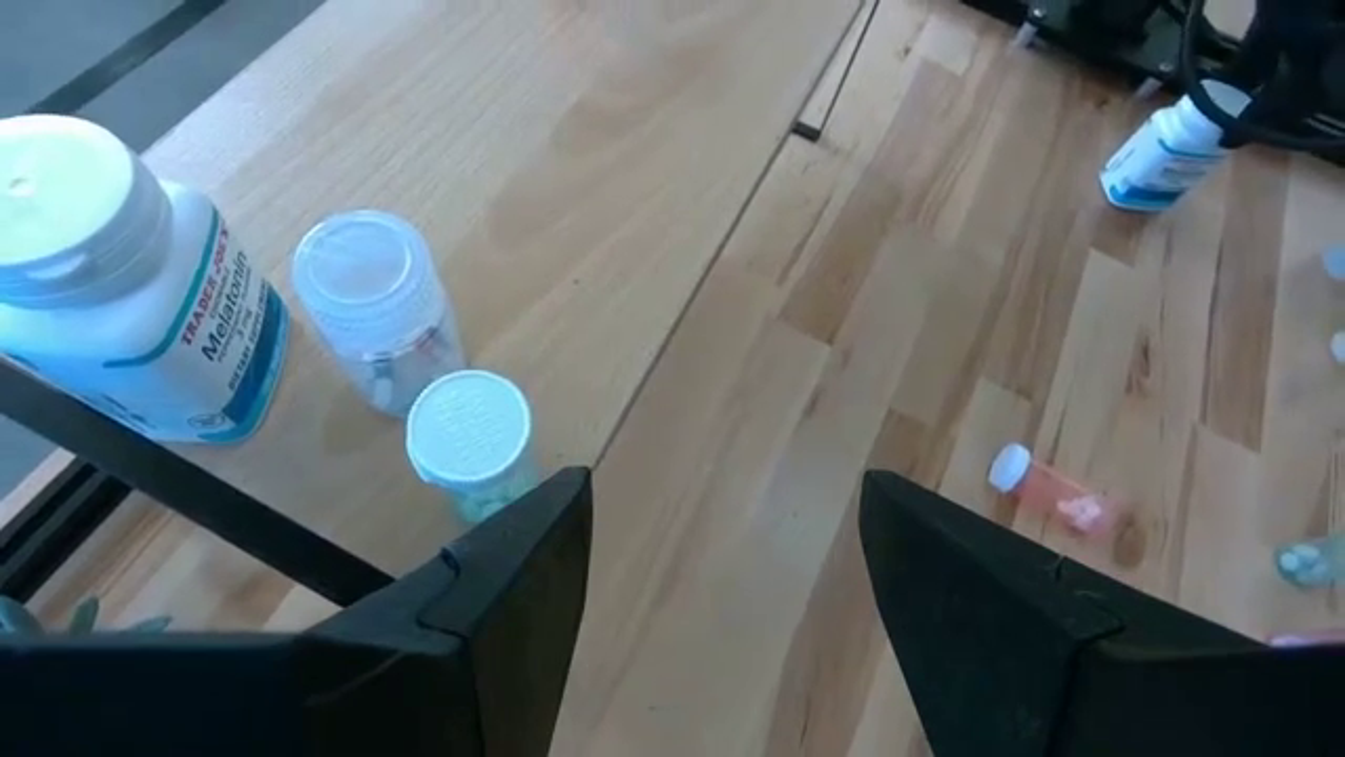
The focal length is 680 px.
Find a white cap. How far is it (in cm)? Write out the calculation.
Location: (469, 421)
Opposite edges: (406, 432), (530, 432)
Span in the image = 530 − 406 = 124 px
Real span ≈ 2.6 cm
Distance = focal length × real span / span in the image = 680 × 2.6 / 124 = 14.3 cm
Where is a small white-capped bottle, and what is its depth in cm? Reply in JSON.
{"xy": [1169, 154], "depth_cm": 44.7}
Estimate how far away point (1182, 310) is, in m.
0.457
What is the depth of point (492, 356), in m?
0.220
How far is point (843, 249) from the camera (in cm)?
44.4
